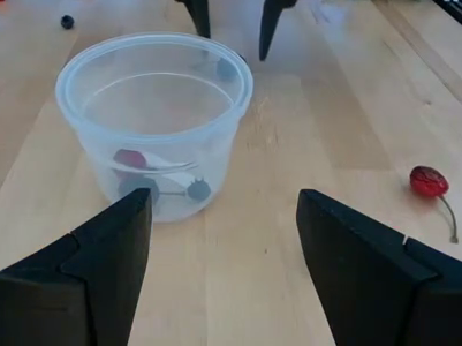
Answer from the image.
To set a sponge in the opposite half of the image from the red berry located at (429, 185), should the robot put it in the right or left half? Left
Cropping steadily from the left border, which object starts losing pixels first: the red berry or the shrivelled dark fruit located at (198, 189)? The shrivelled dark fruit
